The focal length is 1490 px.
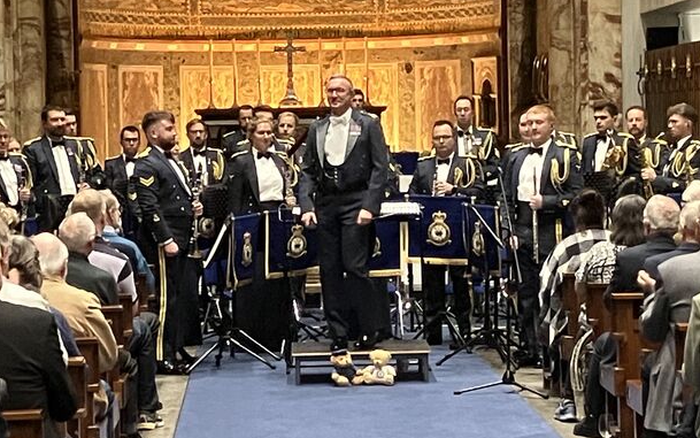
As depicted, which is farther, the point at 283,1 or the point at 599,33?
the point at 283,1

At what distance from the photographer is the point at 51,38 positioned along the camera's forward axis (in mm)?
16904

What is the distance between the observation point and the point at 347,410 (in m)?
9.53

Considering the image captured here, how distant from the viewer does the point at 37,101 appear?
16124 mm

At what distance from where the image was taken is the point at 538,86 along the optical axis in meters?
16.8

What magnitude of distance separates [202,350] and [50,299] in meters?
5.72

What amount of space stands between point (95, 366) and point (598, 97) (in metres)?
9.85

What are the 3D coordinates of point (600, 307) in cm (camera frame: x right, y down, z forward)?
(139, 49, 828)

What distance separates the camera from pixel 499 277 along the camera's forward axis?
467 inches

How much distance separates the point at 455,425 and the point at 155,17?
12373mm

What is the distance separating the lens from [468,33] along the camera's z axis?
19658 mm

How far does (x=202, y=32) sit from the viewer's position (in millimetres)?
20534

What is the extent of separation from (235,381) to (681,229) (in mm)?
4725

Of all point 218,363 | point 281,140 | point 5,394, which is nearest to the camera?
point 5,394

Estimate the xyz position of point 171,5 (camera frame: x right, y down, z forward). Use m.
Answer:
(-2.44, -2.92, 20.42)

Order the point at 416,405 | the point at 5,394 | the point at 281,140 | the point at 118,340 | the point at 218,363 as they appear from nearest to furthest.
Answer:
the point at 5,394
the point at 118,340
the point at 416,405
the point at 218,363
the point at 281,140

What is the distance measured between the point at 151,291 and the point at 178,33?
10.6 m

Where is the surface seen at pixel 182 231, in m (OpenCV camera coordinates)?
(-1.26, 0.09, 11.18)

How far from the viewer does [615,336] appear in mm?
7644

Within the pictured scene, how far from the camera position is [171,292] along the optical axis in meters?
11.2

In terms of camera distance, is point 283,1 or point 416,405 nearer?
point 416,405

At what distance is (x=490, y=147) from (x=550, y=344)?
394 centimetres
